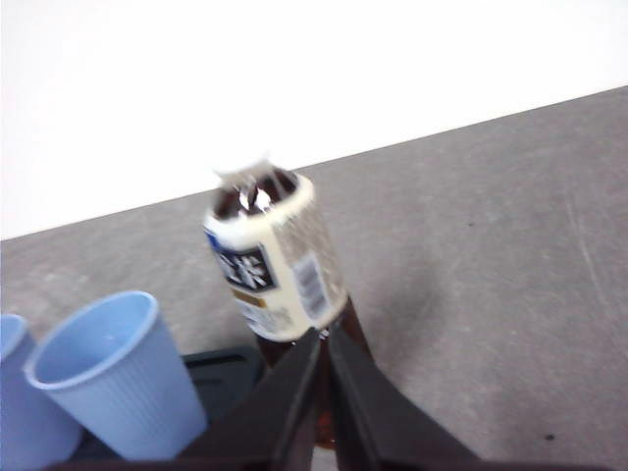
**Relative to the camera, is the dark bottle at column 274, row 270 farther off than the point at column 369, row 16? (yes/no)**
no

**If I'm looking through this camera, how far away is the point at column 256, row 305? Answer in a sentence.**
The point at column 256, row 305 has a depth from the camera of 23.1 cm.

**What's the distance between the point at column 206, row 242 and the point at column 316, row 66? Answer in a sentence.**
The actual distance between the point at column 206, row 242 and the point at column 316, row 66 is close to 30.6 cm.

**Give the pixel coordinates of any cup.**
column 118, row 379

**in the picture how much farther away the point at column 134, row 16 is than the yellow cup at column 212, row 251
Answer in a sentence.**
I can't see the yellow cup here.

